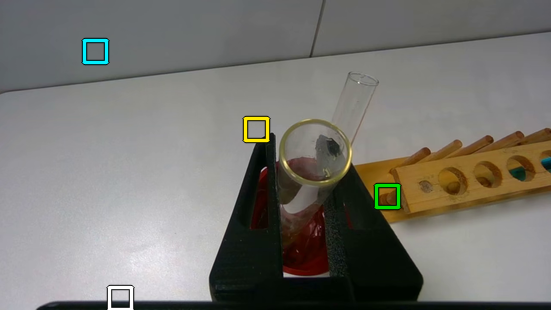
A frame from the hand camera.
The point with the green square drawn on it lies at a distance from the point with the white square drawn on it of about 26.6 cm.
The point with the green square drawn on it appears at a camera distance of 27.0 cm.
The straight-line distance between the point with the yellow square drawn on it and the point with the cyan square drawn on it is 19.4 cm.
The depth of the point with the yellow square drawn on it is 32.0 cm.
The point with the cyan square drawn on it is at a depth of 29.9 cm.
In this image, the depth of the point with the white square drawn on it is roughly 24.8 cm.
